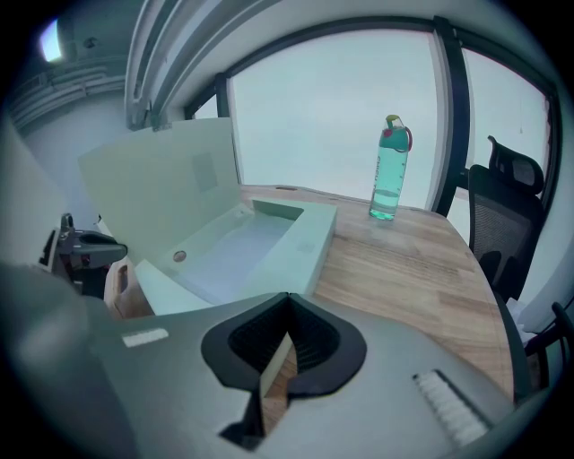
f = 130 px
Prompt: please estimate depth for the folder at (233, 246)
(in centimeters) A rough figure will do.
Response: 26 cm

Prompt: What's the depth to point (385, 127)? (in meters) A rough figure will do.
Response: 0.24 m

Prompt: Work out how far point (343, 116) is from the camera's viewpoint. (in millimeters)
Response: 616 mm

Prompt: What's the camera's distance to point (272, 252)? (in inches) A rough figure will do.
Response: 6 in

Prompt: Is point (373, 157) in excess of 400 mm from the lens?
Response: yes

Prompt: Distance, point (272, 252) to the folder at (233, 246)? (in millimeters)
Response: 134 mm

